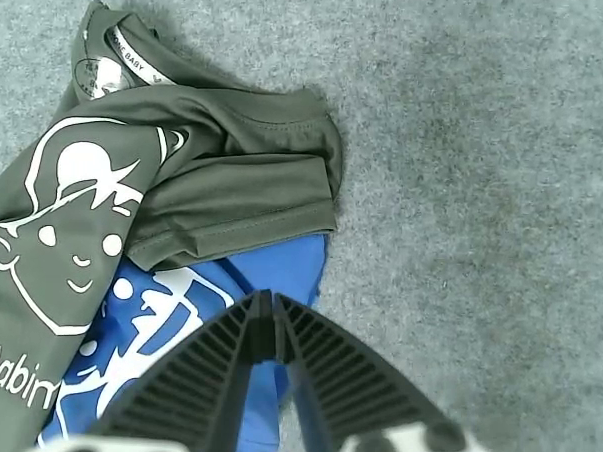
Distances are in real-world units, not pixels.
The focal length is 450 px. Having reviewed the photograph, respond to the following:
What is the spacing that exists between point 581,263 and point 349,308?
0.14m

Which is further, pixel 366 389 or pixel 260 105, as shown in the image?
pixel 260 105

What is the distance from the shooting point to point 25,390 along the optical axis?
0.747 ft

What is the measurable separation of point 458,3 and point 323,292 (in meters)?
0.19

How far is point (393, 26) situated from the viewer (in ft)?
0.89

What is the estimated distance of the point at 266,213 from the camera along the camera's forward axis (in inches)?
9.80

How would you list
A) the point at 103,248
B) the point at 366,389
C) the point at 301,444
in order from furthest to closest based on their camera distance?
the point at 301,444, the point at 103,248, the point at 366,389

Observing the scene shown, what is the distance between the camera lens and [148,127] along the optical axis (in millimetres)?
247

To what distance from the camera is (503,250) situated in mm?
266

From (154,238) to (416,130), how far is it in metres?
0.16

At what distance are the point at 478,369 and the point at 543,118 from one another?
0.497 feet

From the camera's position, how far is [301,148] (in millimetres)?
263

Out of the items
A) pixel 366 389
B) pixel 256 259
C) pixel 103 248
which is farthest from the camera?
pixel 256 259

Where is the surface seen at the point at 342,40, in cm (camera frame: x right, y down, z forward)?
(2.5, -11.2, 27.3)

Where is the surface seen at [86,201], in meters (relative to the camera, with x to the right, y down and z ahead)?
(-0.112, -0.013, 0.235)

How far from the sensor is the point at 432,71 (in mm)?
269

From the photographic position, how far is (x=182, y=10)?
0.28 metres

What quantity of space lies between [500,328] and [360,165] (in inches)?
4.98

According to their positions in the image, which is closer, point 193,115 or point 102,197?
point 102,197

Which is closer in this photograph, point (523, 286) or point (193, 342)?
point (193, 342)

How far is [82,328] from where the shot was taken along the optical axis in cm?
22.2

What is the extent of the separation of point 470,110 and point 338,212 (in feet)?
0.32

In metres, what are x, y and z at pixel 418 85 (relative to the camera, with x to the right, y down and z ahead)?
(0.070, -0.084, 0.270)
